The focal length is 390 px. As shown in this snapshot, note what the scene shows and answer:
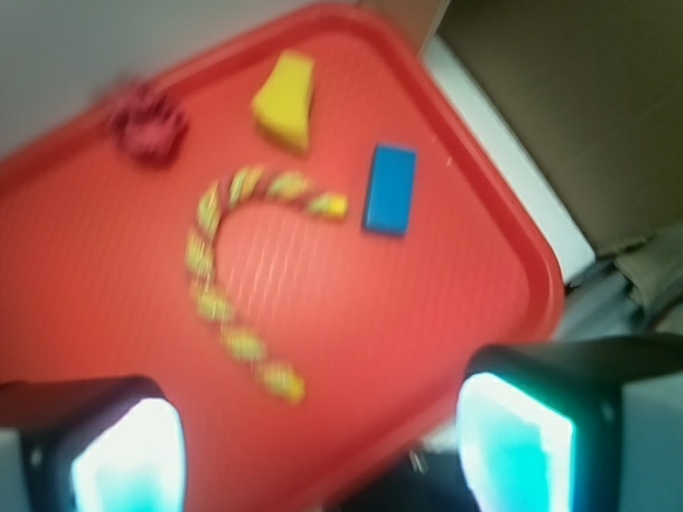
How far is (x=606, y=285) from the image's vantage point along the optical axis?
0.940ft

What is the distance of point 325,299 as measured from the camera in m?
0.264

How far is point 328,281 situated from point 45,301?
19.4 cm

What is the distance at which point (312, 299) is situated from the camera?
10.34 inches

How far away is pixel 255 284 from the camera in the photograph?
260 millimetres

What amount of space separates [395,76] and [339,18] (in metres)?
0.062

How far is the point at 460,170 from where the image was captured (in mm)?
292

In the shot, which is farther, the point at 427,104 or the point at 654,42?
the point at 427,104

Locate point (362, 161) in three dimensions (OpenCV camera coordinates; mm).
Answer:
(16, -69, 285)

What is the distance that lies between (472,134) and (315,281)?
15.6cm

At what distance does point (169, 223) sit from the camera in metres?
0.263

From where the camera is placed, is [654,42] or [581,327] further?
[581,327]

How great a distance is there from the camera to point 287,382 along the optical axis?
0.797 feet

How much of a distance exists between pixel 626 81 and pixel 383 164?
15.3 cm

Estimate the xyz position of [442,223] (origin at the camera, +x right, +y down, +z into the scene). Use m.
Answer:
(0.073, -0.024, 0.284)

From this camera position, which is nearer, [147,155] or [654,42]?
[654,42]

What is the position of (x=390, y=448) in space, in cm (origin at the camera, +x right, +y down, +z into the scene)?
(3.1, 12.0, 23.7)

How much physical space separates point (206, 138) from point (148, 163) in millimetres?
46

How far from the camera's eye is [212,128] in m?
0.279

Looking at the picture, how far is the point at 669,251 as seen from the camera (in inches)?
10.55

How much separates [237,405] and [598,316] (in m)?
0.266
